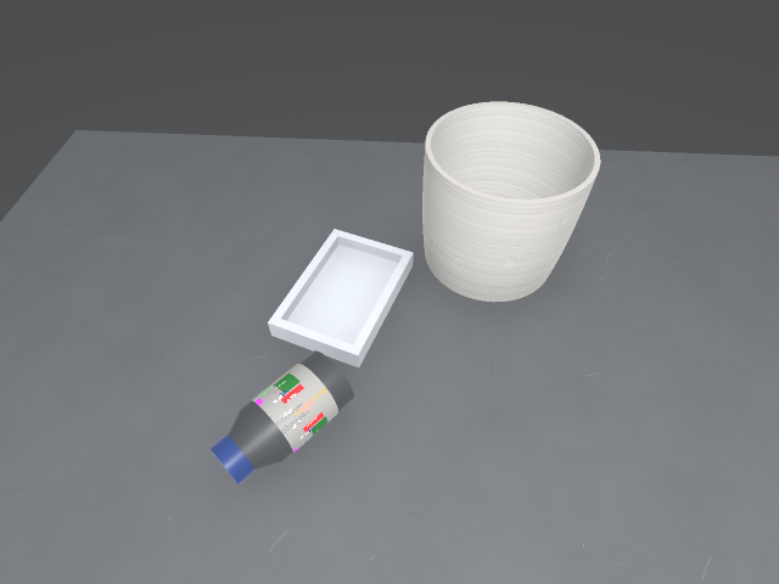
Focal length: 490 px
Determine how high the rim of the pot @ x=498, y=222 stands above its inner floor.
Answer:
0.114m
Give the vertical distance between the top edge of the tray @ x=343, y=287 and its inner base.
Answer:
0.011m
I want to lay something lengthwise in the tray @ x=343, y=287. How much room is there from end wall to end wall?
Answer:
0.103m
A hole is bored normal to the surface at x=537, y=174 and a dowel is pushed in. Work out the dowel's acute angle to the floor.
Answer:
3 degrees
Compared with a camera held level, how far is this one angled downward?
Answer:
50 degrees
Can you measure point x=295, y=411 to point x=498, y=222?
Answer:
0.191m
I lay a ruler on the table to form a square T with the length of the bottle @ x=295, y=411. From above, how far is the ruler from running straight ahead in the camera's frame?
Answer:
46 degrees
